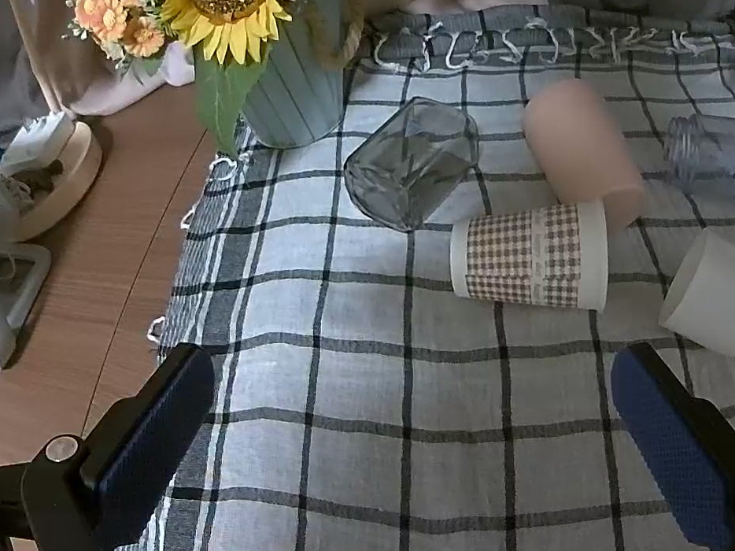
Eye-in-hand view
Based on the photo, is the checkered paper cup at (x=546, y=258) too wide to grip with fingers that open to 1.6 inches? Answer: Yes.
When the checkered paper cup at (x=546, y=258) is moved to the checked cloth at (x=411, y=496), does it go right or left in the photo? Answer: left
Would a person carrying the checked cloth at (x=411, y=496) over to the pink cup at (x=577, y=145) have to move it toward the right or the left side of the photo? Answer: right
In this photo, would you say the checked cloth at (x=411, y=496) is down or up from the checkered paper cup at (x=546, y=258)? Answer: down
